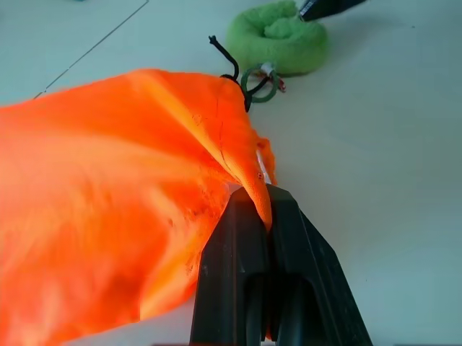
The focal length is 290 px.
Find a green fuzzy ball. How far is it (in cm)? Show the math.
Location: (267, 32)
Edge pixels: (227, 37), (327, 37)
Span in the image = 327 - 227 = 100 px
True span ≈ 7.0 cm
Distance from the camera = focal length · true span / span in the image = 290 · 7.0 / 100 = 20.3 cm
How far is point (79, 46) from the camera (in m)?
0.28
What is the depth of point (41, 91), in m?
0.25
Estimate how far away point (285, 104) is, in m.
0.20
